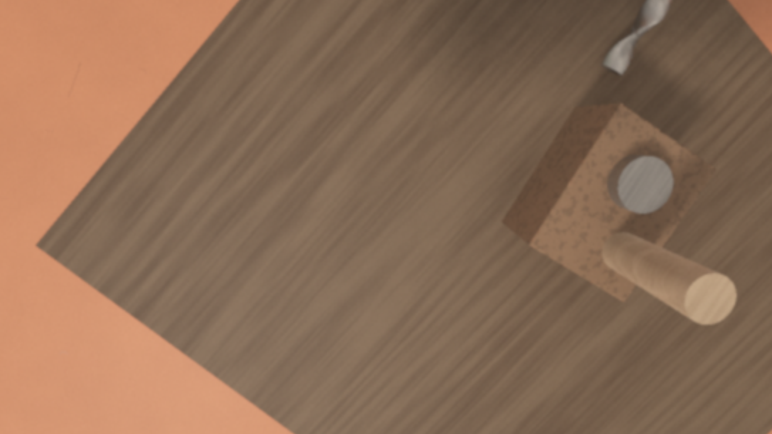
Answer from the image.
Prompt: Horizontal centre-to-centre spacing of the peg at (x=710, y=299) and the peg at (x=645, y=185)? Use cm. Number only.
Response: 2.6

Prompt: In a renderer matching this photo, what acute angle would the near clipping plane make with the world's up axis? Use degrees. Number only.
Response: 80

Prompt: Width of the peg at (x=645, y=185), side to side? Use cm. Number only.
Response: 2.0

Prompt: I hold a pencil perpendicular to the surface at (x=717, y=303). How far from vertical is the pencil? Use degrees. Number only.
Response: 0

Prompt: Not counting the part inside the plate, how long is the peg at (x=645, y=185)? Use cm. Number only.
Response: 0.9

